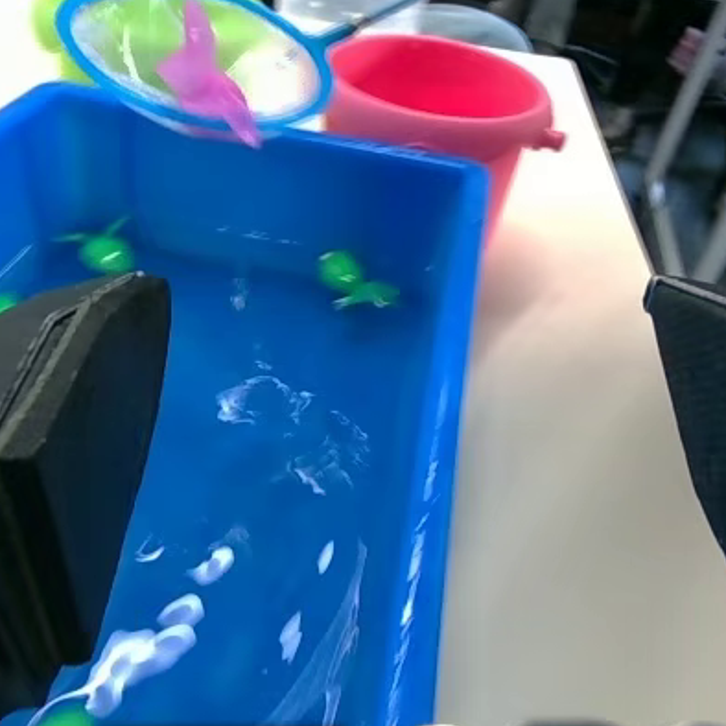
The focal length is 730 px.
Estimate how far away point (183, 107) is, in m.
0.277
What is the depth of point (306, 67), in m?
0.302
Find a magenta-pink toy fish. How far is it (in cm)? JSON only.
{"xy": [205, 89], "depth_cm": 28.1}
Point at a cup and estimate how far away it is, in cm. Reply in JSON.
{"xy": [426, 93], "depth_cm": 37.6}
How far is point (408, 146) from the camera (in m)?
0.292
